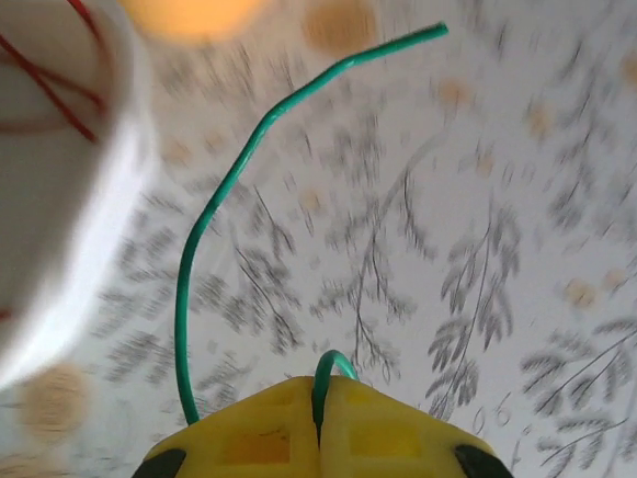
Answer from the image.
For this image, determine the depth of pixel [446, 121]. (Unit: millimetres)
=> About 216 millimetres from the camera.
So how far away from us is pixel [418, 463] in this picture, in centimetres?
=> It's roughly 6.1 centimetres from the lens.
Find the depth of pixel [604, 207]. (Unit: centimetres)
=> 21.3 centimetres or so.
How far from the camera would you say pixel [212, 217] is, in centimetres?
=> 19.6 centimetres.
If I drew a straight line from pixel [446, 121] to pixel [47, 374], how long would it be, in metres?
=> About 0.217 metres.
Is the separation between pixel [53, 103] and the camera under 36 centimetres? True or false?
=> True.
